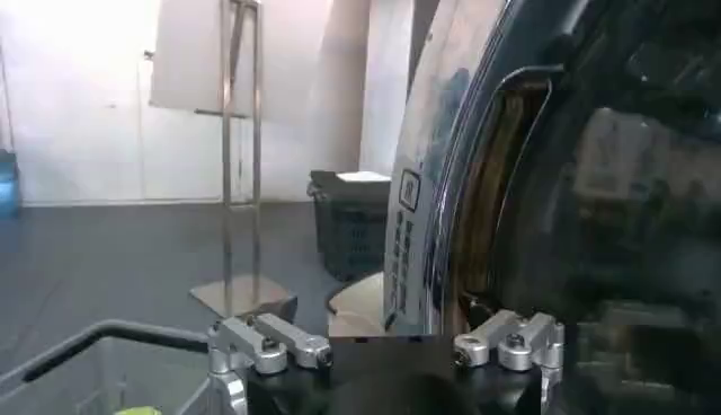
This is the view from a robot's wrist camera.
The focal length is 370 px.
Operator: The point at (144, 337) — depth?
Robot: roughly 27.1 inches
Operator: Camera-to-point at (130, 355) range?
Robot: roughly 27.7 inches
Operator: When you look at this photo, can you tell me which of the two, the point at (215, 21) or the point at (25, 355), is positioned farther away from the camera that took it?
Robot: the point at (215, 21)
